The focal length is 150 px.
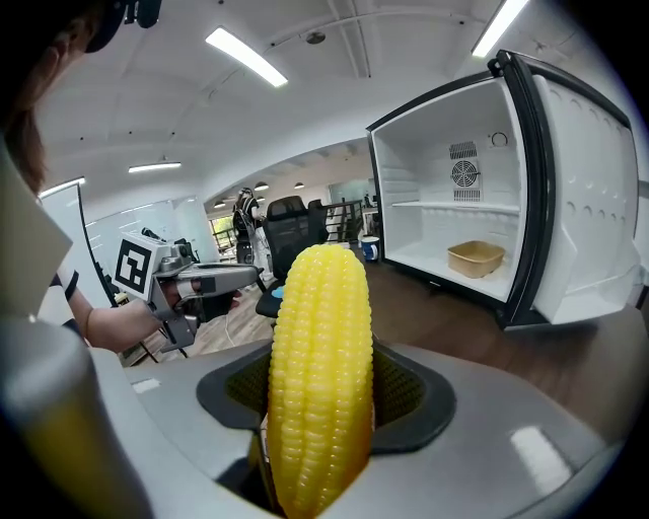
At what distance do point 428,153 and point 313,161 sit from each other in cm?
356.1

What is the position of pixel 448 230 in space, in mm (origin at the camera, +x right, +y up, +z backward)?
(441, 101, -454)

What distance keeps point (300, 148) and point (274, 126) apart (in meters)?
0.783

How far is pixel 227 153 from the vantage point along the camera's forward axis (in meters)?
2.898

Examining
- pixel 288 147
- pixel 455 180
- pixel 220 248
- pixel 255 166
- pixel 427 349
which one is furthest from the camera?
pixel 220 248

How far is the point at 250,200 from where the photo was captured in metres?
2.098

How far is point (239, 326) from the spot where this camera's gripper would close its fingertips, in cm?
186.7

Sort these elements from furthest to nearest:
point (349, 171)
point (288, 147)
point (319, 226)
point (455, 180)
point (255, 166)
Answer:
point (349, 171)
point (255, 166)
point (288, 147)
point (319, 226)
point (455, 180)

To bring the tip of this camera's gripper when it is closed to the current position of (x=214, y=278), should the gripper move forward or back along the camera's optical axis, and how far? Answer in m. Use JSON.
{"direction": "forward", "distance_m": 0.061}

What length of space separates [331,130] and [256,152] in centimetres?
166.9

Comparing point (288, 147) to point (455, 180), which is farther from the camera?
point (288, 147)

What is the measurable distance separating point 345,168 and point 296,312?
4240 millimetres

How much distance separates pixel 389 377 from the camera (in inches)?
2.53

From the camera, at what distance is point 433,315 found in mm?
291

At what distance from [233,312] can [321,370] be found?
7.382 feet

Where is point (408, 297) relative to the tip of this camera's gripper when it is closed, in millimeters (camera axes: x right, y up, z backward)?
(229, -49, -266)

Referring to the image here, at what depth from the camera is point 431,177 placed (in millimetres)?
451

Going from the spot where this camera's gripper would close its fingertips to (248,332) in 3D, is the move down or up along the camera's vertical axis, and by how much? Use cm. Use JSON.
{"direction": "down", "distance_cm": 72.3}

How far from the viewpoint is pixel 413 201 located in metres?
0.507

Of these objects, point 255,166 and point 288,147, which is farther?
point 255,166

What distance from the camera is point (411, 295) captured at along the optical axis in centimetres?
37.6

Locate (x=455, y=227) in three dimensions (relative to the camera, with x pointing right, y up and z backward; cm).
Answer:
(45.0, 10.8, -42.7)

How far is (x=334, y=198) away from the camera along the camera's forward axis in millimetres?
3860

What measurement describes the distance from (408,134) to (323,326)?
580 mm

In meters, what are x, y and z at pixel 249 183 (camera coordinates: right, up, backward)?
(-2.045, 2.064, -3.723)

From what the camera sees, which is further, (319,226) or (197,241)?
(197,241)

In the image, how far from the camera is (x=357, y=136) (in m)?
2.276
